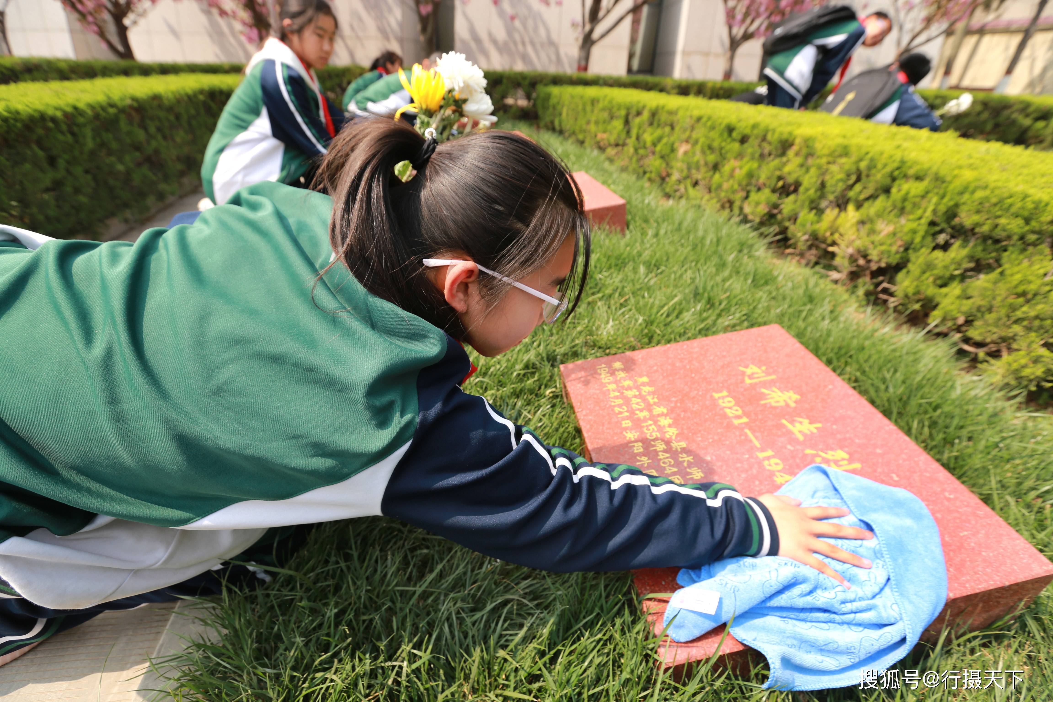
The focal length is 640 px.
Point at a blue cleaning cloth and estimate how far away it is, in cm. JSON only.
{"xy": [820, 604], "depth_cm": 56.9}
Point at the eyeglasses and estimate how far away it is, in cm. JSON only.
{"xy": [550, 301], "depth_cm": 57.1}
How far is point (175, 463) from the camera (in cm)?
46.0
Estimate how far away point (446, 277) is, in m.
0.511
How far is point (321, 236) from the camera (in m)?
0.502
